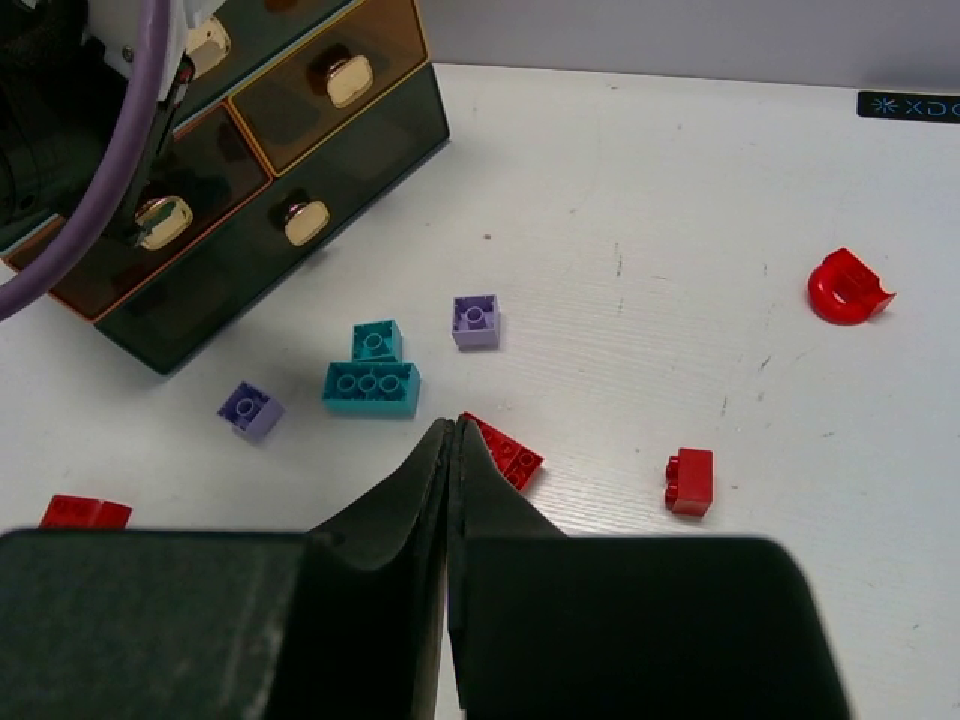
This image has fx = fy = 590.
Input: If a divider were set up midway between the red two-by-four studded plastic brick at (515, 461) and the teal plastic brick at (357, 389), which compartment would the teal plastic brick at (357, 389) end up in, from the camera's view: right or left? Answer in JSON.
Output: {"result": "left"}
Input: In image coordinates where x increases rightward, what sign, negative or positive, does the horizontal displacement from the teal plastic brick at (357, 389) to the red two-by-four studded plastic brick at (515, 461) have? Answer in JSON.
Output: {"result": "positive"}
